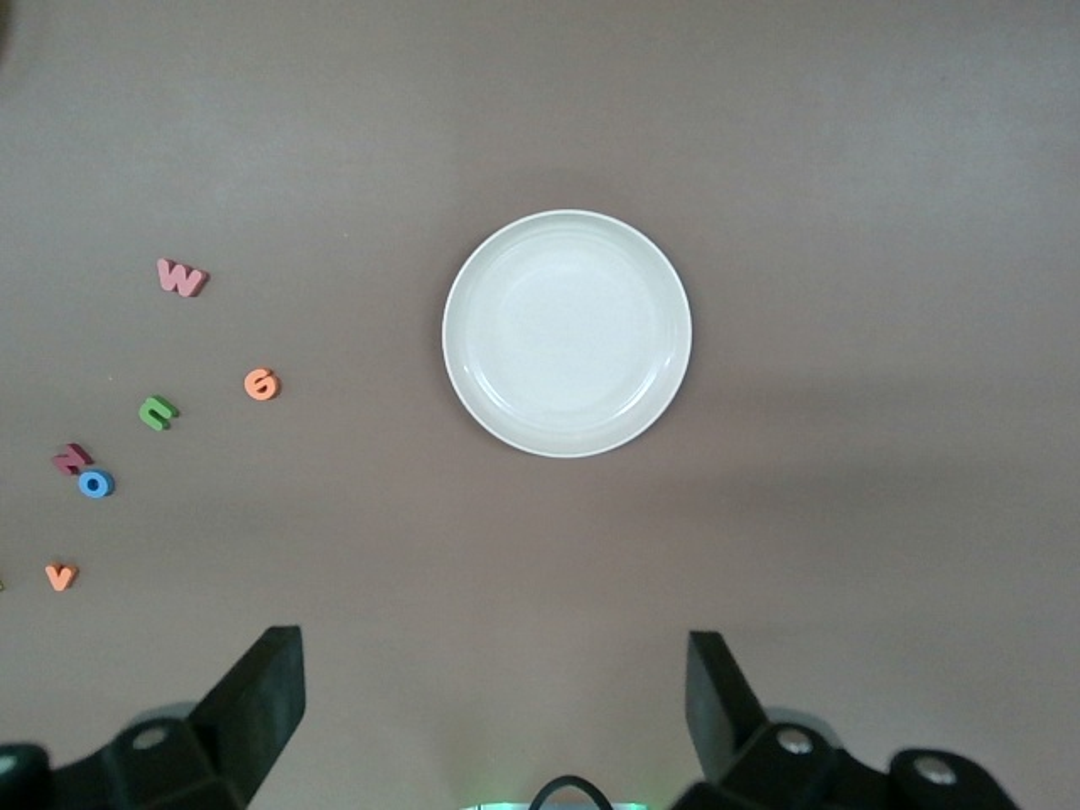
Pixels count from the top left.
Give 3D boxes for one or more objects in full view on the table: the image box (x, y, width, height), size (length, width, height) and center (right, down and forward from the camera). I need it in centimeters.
- white plate: [442, 211, 250, 246]; [19.4, 19.4, 1.9]; [2.2, -5.5, 53.5] cm

